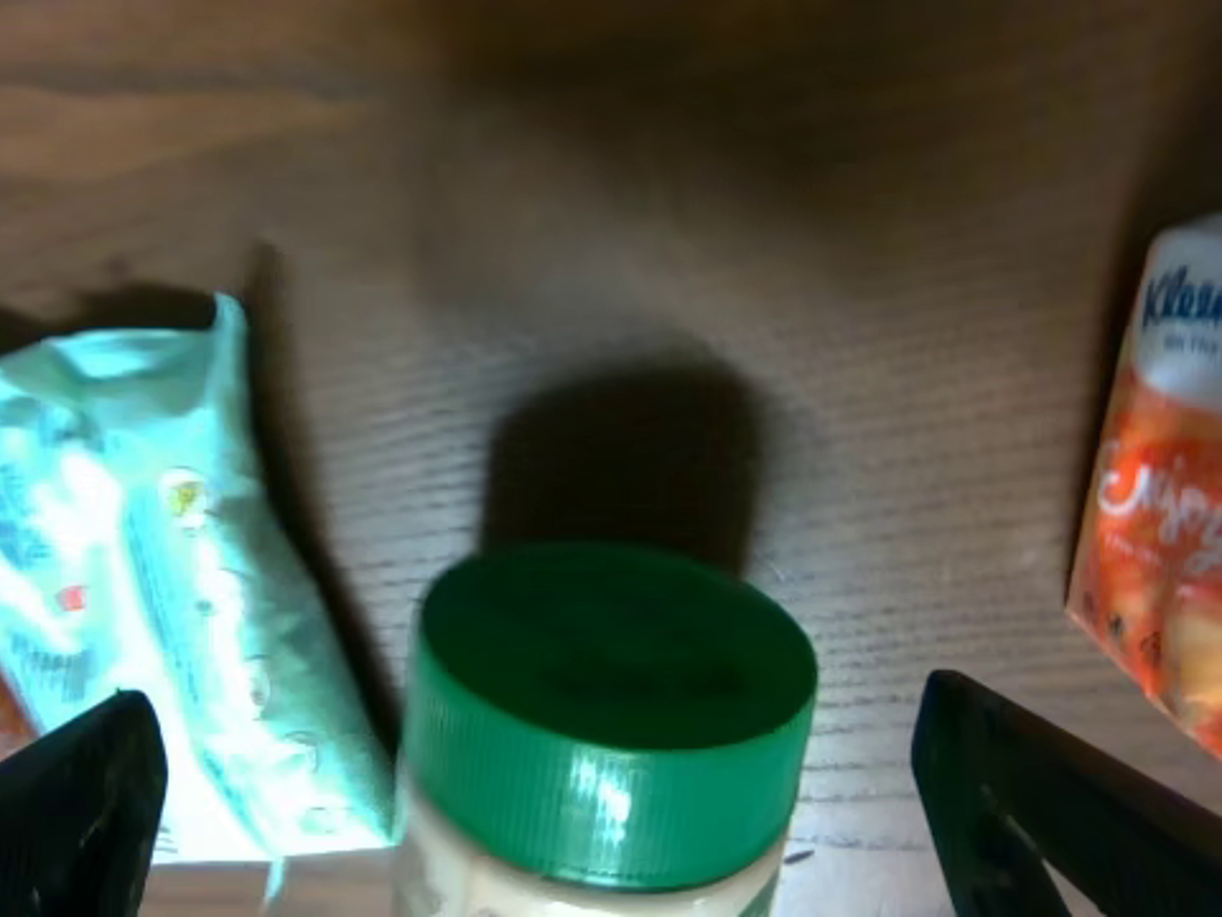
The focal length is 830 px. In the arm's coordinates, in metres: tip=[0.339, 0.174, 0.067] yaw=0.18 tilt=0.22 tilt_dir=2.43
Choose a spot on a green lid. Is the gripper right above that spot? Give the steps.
Green lid: at (617, 673)
Where the gripper would land: (553, 619)
Offset right in the image ≈ 0.010 m
Offset up in the image ≈ -0.005 m
Image right, in the arm's axes = (cos(yaw), sin(yaw)) = (cos(0.18), sin(0.18)) = (0.984, 0.179)
Image up, in the arm's axes = (-sin(yaw), cos(yaw)) = (-0.179, 0.984)
Move = offset right × image right + offset up × image up = 0.010 × (0.984, 0.179) + (-0.005) × (-0.179, 0.984) = (0.011, -0.003) m
Goal = tip + move = (0.339, 0.174) + (0.011, -0.003) = (0.350, 0.171) m
Distance to move = √(0.011² + (-0.003)²) = 0.011 m
Lined up (within 0.02 m)? 0.011 < 0.02, so yes
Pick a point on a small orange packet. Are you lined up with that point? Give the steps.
Small orange packet: at (1205, 594)
Where the gripper would land: (553, 619)
Offset right in the image ≈ 0.095 m
Offset up in the image ≈ 0.007 m
Image right, in the arm's axes = (cos(yaw), sin(yaw)) = (cos(0.18), sin(0.18)) = (0.984, 0.179)
Image up, in the arm's axes = (-sin(yaw), cos(yaw)) = (-0.179, 0.984)
Move = offset right × image right + offset up × image up = 0.095 × (0.984, 0.179) + 0.007 × (-0.179, 0.984) = (0.092, 0.024) m
Goal = tip + move = (0.339, 0.174) + (0.092, 0.024) = (0.431, 0.198) m
Distance to move = √(0.092² + 0.024²) = 0.095 m
Lined up (within 0.02 m)? 0.095 ≥ 0.02, so no
